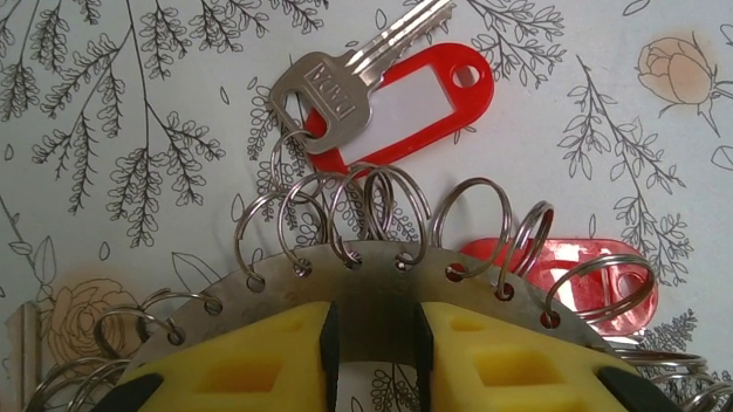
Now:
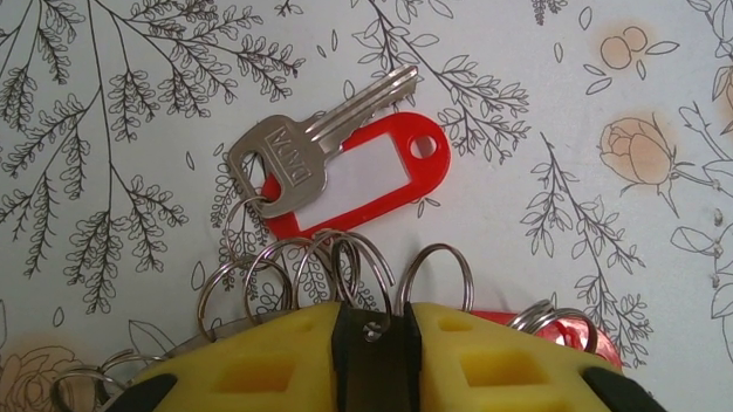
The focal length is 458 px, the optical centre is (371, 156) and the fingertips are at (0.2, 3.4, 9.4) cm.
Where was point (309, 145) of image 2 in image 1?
[350, 79]
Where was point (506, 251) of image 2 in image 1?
[544, 174]
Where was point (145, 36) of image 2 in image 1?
out of view
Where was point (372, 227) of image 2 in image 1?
[415, 158]
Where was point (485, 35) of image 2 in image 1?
out of view
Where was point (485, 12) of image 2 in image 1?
out of view
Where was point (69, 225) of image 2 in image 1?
[109, 162]
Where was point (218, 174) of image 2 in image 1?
[253, 108]
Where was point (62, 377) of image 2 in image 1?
[106, 315]
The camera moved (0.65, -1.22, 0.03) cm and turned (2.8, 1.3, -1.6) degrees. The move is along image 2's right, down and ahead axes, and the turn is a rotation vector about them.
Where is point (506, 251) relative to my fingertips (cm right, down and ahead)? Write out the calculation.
Same point in image 1: (544, 174)
Lens distortion: small
Corrected for the turn = (544, 174) rotated by (-2.8, -1.3, 1.6) degrees = (532, 201)
Parallax in y = 201 - 251 = -50 px
Pixels from centre = 201 - 156 = 45 px
Depth = (focal length × move down - pixels from centre × move ahead) / parallax = (458 × (-1.22) - 45 × 0.03) / (-50) = (-558.76 - 1.35) / (-50) = -560.11 / (-50) = 11.2 cm
Right of the camera = (x - centre x) × depth / focal length = (506 - 371) × 11.2 / 458 = 3.3 cm
Down from the camera = (y - centre y) × depth / focal length = (251 - 156) × 11.2 / 458 = 2.3 cm
From the fingertips = (right, down, depth) - fingertips = (3.3, 2.3, 11.2) - (0.2, 3.4, 9.4) = (3.1, -1.1, 1.8) cm
Would closing now pinch that exact spot? no
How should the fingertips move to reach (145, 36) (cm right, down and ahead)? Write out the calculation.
Same point in image 1: out of view, so can't triangulate
Estimated depth ≈ 12.2 cm
Right of the camera = (x - centre x) × depth / focal length = (145 - 371) × 12.2 / 458 = -6.0 cm
Down from the camera = (y - centre y) × depth / focal length = (36 - 156) × 12.2 / 458 = -3.2 cm
From the fingertips = (right, down, depth) - fingertips = (-6.0, -3.2, 12.2) - (0.2, 3.4, 9.4) = (-6.2, -6.6, 2.8) cm
Would closing now pinch that exact spot? no
